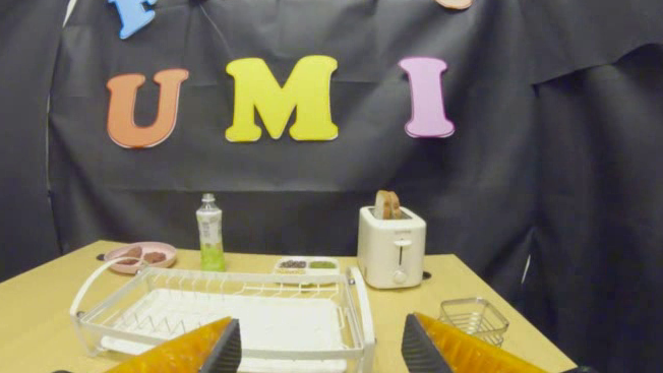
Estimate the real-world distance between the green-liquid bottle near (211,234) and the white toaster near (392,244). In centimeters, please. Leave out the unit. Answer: 41.5
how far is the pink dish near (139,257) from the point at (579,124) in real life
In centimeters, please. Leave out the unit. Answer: 133.6
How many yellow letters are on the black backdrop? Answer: There is one yellow letter.
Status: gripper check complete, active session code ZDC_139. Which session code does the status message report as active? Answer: ZDC_139
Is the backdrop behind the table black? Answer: Yes, it is black.
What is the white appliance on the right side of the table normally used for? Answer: Toasting bread
